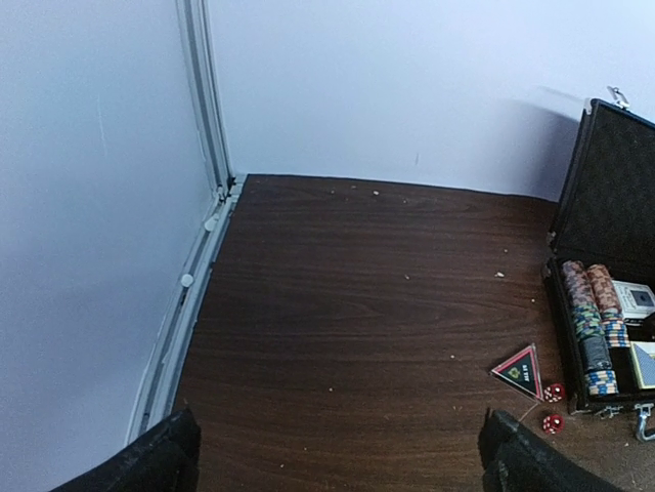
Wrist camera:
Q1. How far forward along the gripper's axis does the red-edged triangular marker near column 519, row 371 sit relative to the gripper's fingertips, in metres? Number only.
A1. 0.179

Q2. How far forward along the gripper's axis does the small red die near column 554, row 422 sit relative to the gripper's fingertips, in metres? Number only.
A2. 0.121

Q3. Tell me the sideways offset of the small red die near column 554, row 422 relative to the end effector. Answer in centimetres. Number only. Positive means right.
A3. 22.1

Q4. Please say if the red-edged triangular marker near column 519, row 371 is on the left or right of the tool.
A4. right

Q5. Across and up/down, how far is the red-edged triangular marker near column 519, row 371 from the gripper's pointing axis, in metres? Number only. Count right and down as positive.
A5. [0.192, 0.157]

